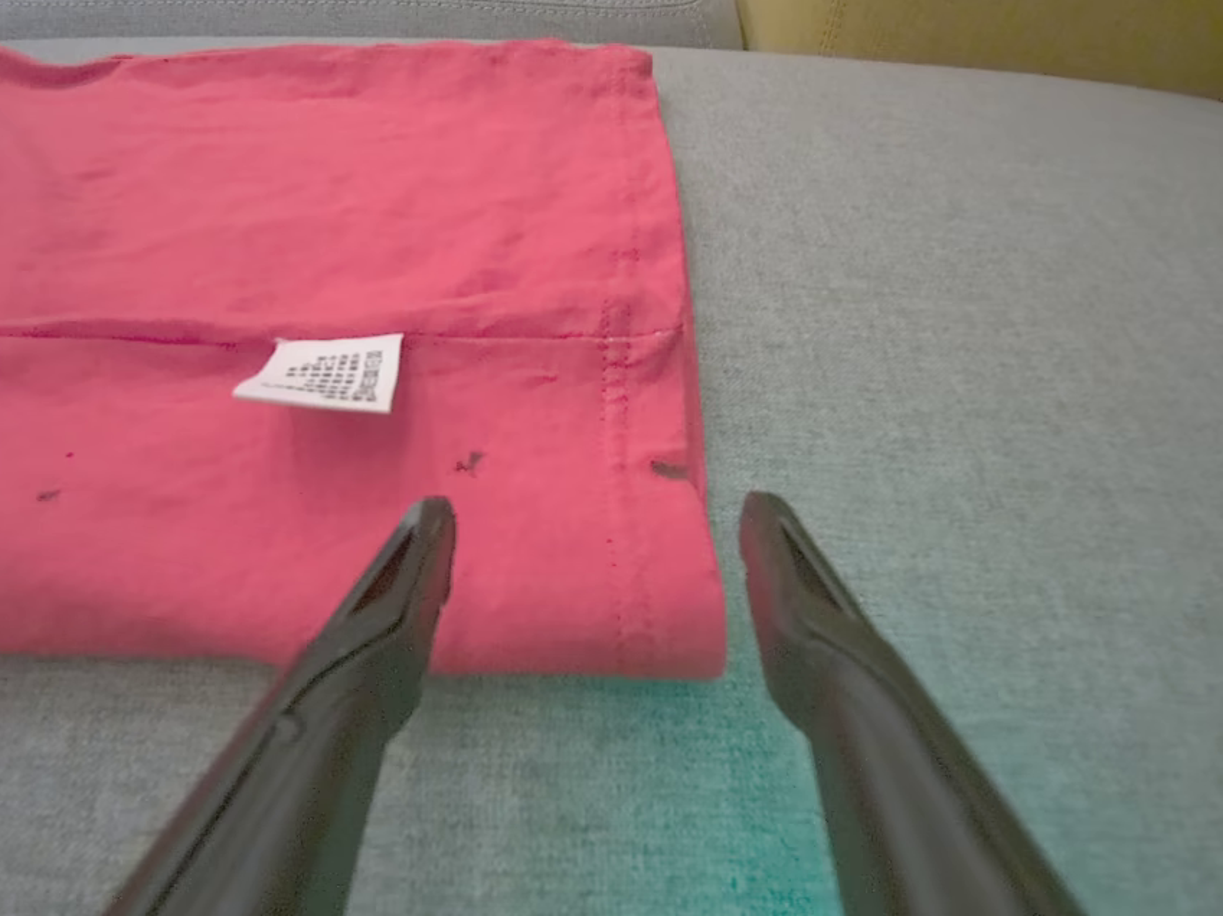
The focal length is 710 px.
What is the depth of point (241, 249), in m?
0.180
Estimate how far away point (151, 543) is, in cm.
12.8
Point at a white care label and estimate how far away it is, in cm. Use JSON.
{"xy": [324, 373], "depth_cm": 14.2}
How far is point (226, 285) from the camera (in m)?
0.171
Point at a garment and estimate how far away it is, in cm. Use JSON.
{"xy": [3, 248], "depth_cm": 17.6}
